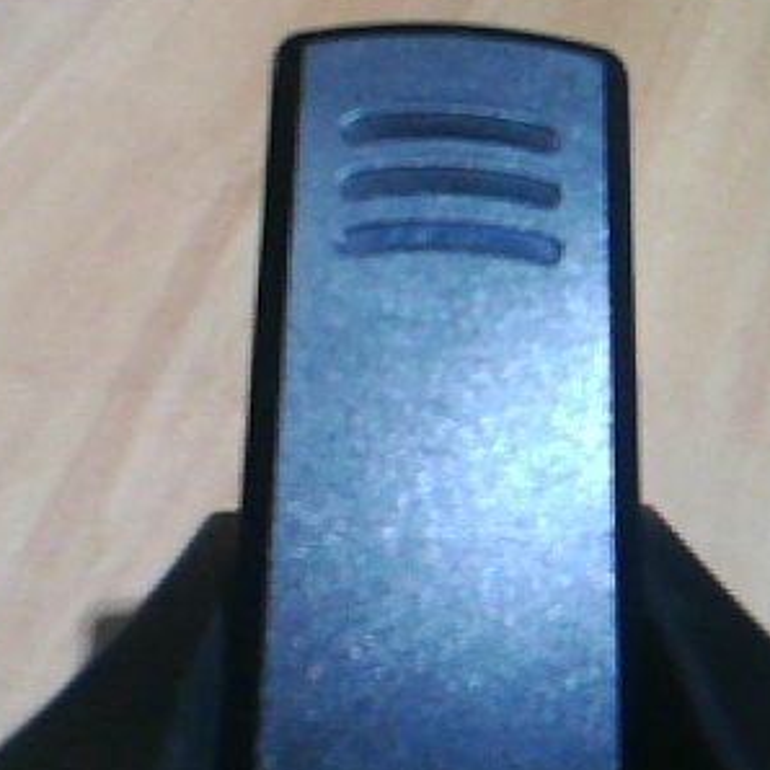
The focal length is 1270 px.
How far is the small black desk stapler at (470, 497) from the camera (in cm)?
9.8
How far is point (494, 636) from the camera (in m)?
0.091
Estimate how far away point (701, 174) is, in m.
0.401
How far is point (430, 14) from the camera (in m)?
0.426
